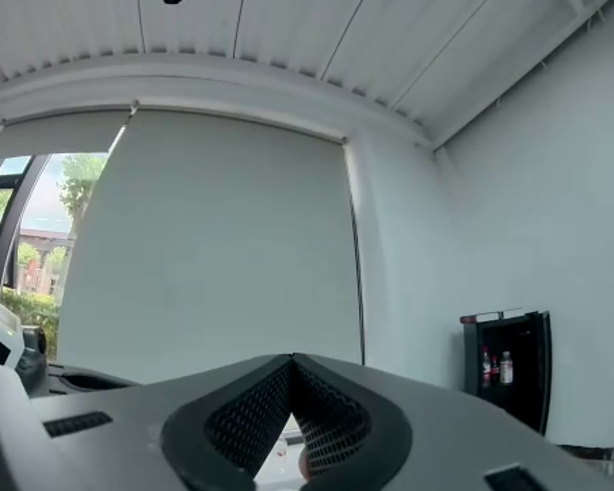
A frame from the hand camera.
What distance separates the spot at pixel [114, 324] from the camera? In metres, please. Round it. 0.73
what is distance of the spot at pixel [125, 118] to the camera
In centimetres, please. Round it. 106
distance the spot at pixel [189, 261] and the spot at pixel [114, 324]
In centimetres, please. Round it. 52
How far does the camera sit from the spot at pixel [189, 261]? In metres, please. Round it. 0.98
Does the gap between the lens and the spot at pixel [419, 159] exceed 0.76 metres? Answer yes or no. Yes
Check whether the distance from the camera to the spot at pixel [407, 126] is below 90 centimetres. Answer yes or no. No
